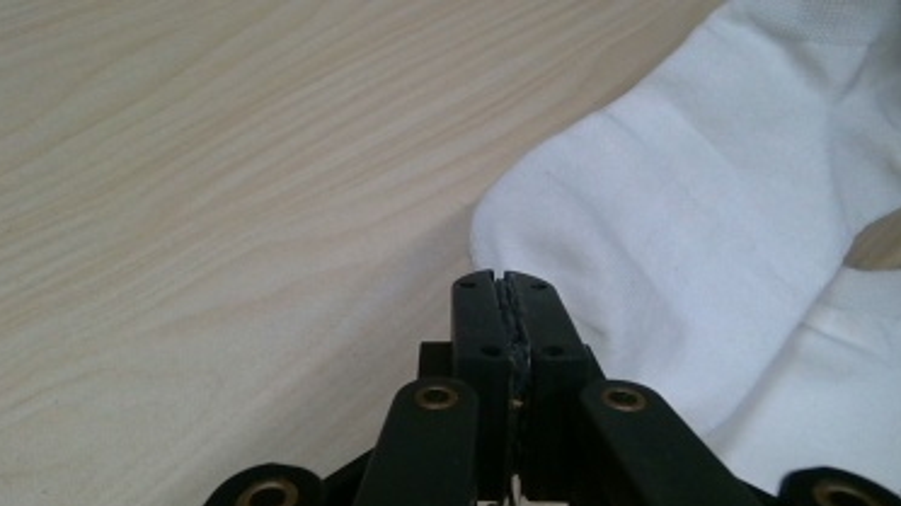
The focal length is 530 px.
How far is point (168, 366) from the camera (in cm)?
15.1
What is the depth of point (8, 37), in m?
0.198
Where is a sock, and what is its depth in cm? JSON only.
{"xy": [684, 211], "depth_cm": 16.2}
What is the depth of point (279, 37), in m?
0.213
